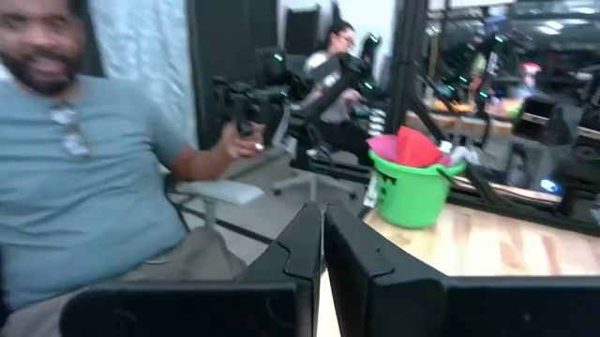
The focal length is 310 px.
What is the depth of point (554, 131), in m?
0.415
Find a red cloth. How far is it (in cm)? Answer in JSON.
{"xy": [419, 153], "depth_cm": 55.9}
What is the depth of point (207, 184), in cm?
91.7
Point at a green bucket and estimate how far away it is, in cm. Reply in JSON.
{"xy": [413, 188], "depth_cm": 52.5}
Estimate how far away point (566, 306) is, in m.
0.036
